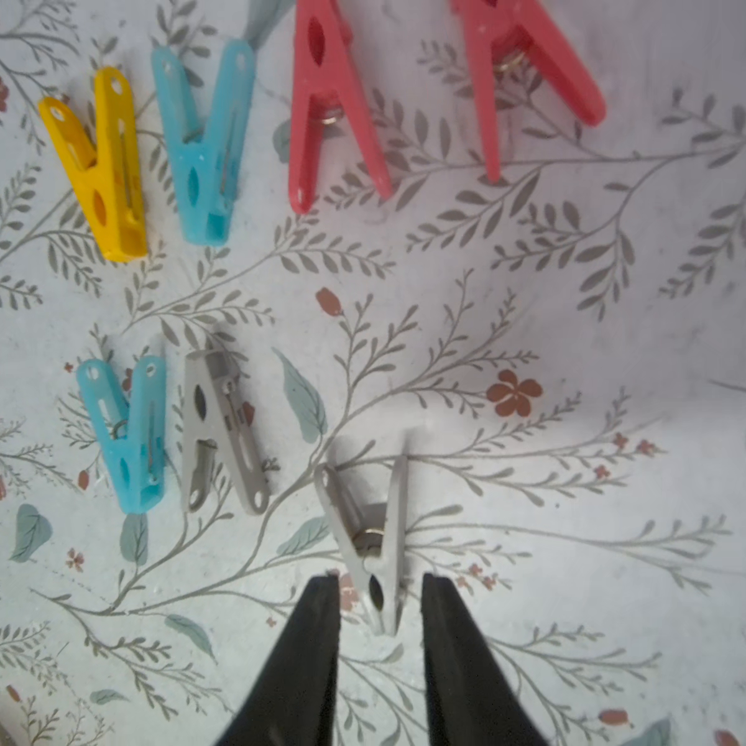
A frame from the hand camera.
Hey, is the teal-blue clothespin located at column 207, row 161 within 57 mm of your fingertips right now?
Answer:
No.
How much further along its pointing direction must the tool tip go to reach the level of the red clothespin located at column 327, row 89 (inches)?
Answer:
2.8 in.
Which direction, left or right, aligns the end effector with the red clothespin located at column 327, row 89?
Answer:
Left.
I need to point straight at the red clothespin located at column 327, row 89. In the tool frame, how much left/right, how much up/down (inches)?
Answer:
Left by 0.6 in, up by 3.9 in.
